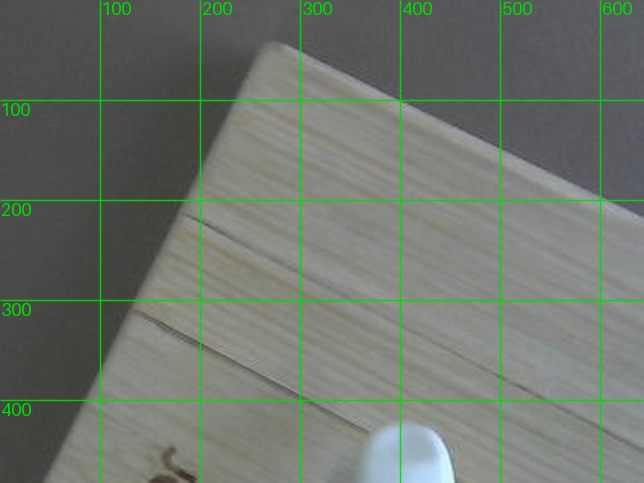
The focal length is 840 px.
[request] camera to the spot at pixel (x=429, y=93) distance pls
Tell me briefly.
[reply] That's 18.7cm.
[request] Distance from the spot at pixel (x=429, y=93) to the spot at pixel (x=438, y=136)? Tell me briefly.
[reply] Approximately 2.0cm.
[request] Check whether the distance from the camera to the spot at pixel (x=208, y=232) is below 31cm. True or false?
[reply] True
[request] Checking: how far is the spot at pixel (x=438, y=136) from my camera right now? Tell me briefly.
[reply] Maybe 17.1cm.
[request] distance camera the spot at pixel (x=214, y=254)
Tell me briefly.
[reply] I'd say 17.3cm.
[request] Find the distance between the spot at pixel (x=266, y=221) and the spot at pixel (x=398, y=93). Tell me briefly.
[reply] Looks like 4.4cm.
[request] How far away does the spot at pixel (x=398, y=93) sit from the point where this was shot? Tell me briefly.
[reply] Roughly 18.8cm.
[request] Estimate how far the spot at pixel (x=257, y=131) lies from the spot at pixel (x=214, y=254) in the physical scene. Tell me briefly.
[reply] Estimated: 2.7cm.
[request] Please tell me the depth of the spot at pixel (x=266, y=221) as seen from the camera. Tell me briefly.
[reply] Depth: 17.2cm.
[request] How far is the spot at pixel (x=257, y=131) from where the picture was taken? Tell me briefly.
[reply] 17.4cm or so.
